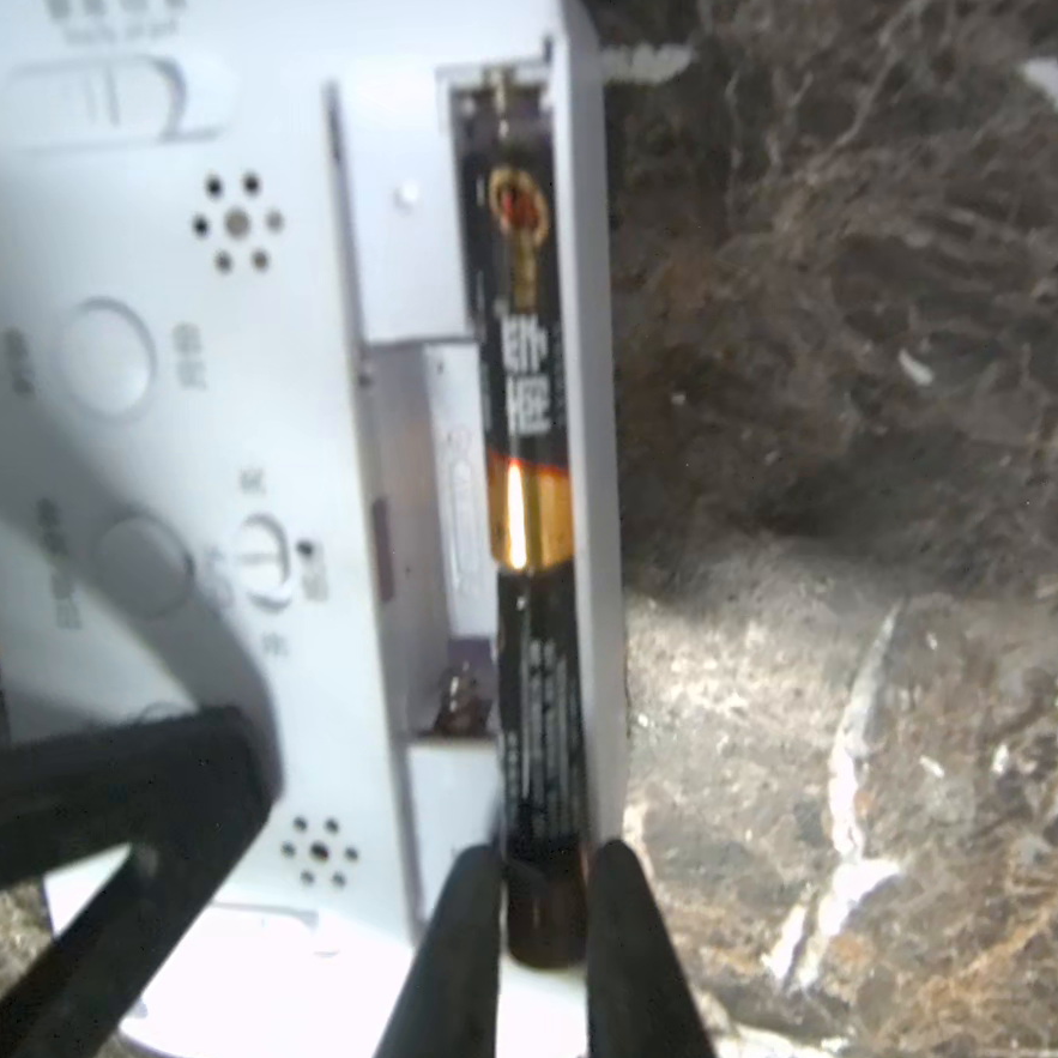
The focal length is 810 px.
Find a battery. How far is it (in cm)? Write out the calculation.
Position in the image: (505, 133)
Endpoints: (500, 73), (559, 967)
Size in pixels = √((559 - 500)² + (967 - 73)²) = 896 px
Actual size ≈ 9.5 cm
Depth = focal length · actual size / size in pixels = 810 · 9.5 / 896 = 8.6 cm
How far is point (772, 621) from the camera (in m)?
0.133
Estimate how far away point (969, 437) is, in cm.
12.2
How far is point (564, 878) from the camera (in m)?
0.095
